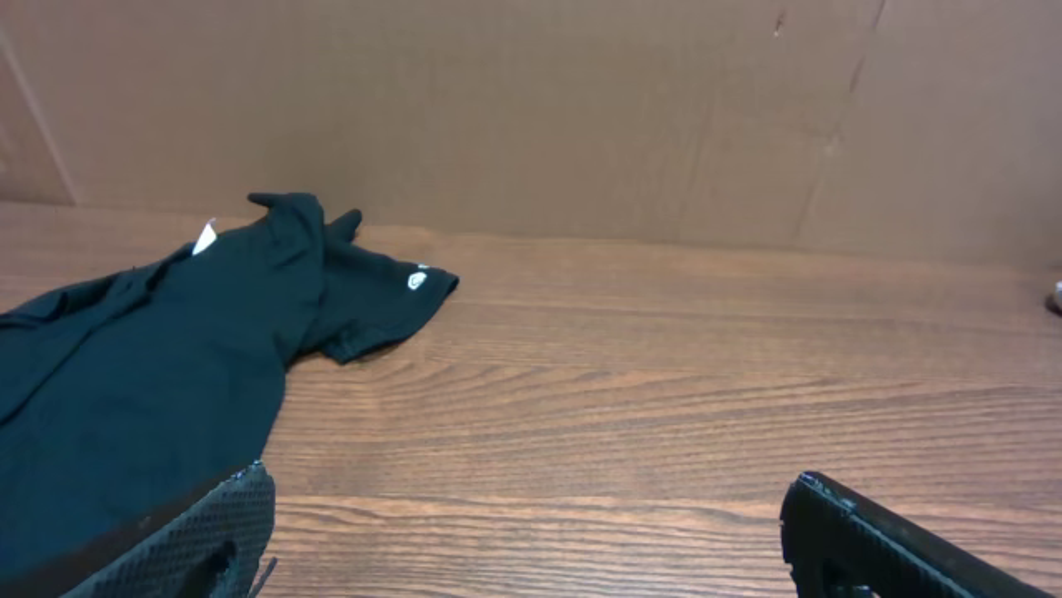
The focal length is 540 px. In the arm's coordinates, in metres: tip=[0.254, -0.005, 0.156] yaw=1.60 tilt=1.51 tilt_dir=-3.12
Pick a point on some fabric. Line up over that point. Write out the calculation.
Fabric: pixel (150, 354)
Where the gripper would land: below the picture
Offset right in the picture ~ -0.216 m
Offset up in the picture ~ 0.193 m
Picture right, in the arm's axes = (cos(yaw), sin(yaw)) = (cos(1.60), sin(1.60)) = (-0.029, 1.000)
Picture up, in the arm's axes = (-sin(yaw), cos(yaw)) = (-1.000, -0.029)
Move = offset right * picture right + offset up * picture up = -0.216 * (-0.029, 1.000) + 0.193 * (-1.000, -0.029) = (-0.187, -0.222) m
Goal = tip + move = (0.254, -0.005) + (-0.187, -0.222) = (0.067, -0.227) m
Distance to move = sqrt((-0.187)**2 + (-0.222)**2) = 0.290 m
Lined up before the move (within 0.02 m)? 0.290 >= 0.02, so no
